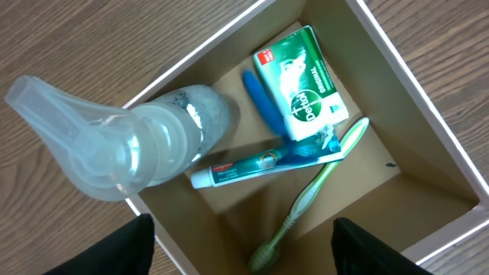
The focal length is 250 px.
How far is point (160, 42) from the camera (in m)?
0.249
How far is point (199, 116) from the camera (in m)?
0.141
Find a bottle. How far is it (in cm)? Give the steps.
Position in the image: (121, 149)
Edge pixels: (101, 199), (113, 107)
Apparent size = √((113 - 101)² + (199 - 107)²) = 93 px
Physical size ≈ 3.4 cm
Depth = focal length × physical size / apparent size = 250 × 3.4 / 93 = 9.1 cm
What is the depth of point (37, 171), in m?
0.270
